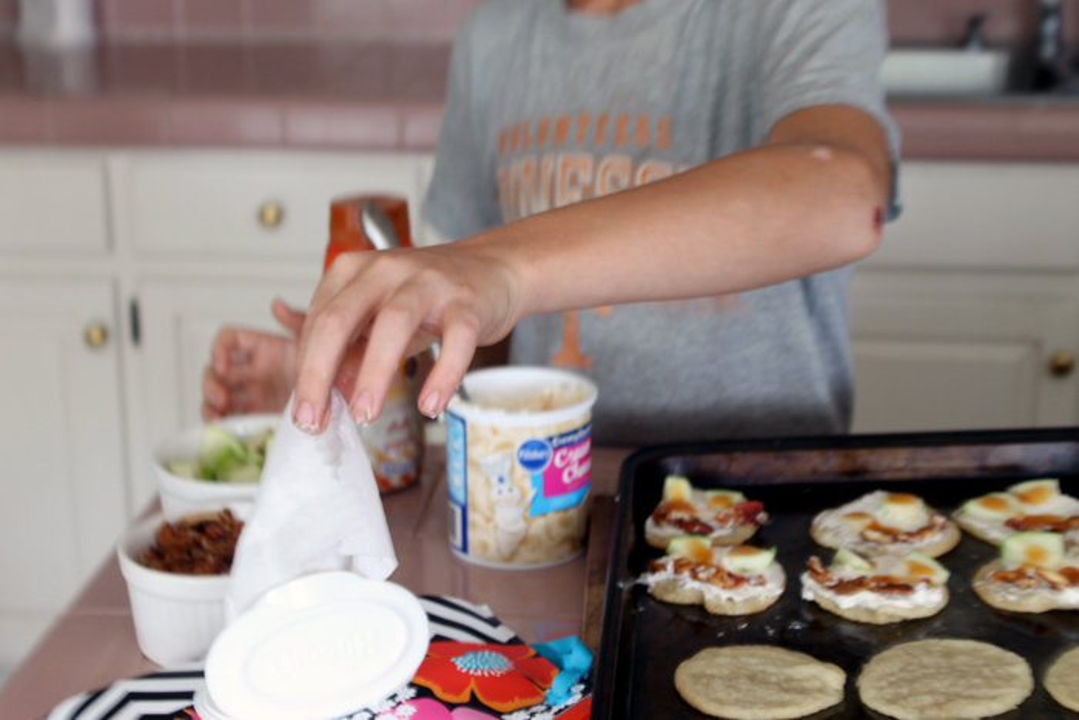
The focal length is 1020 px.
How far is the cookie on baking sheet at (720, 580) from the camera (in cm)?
69.7
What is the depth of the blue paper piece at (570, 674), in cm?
61.1
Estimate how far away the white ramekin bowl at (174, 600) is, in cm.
62.9
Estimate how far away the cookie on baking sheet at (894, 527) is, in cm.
76.2
